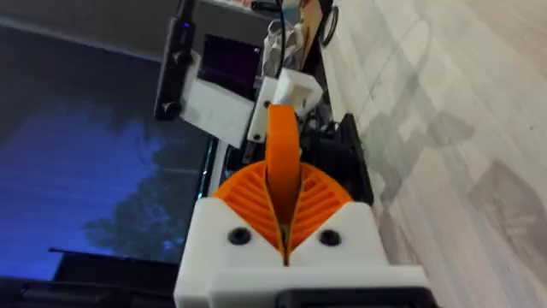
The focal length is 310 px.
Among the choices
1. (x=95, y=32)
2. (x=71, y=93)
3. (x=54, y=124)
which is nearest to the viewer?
(x=54, y=124)

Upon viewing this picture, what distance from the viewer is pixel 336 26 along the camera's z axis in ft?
2.575

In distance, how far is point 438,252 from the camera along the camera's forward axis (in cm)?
30.0

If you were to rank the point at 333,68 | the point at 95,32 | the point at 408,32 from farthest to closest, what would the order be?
the point at 95,32, the point at 333,68, the point at 408,32

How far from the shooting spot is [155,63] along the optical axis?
3220 mm

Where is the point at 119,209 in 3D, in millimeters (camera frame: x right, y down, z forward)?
(-1127, 429, 2233)

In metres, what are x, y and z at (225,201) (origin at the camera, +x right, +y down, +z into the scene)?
(-0.027, 0.027, 0.164)

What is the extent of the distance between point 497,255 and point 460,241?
0.122ft

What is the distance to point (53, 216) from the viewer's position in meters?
2.078

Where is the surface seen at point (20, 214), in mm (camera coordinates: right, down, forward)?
(-1672, 425, 2039)

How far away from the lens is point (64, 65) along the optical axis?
2917 millimetres

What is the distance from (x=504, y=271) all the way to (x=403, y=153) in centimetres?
18.1

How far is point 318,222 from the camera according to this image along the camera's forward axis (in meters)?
0.155

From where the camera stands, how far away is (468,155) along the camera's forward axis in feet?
0.945

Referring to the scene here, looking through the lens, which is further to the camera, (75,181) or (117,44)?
(117,44)

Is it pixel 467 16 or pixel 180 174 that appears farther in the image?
pixel 180 174

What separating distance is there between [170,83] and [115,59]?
3241 millimetres

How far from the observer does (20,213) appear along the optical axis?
6.698ft

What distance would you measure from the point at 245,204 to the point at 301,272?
0.199ft

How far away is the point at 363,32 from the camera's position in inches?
23.60

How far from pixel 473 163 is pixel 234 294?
264 mm

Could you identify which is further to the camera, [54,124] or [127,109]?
[127,109]

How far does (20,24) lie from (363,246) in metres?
4.106
